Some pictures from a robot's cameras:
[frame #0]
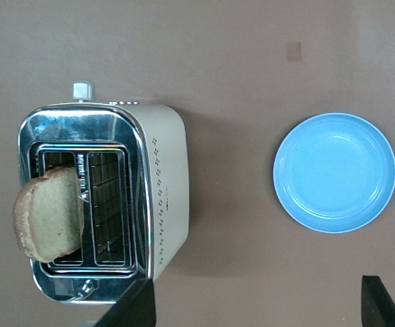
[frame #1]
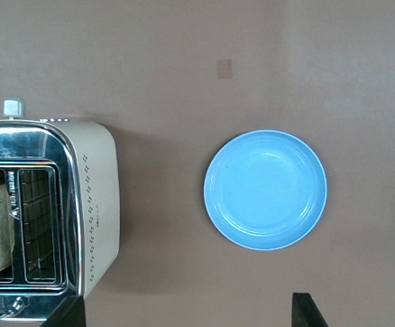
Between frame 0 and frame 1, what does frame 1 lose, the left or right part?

Left.

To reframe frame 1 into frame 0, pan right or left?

Left.

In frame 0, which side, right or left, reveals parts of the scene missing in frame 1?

Left.

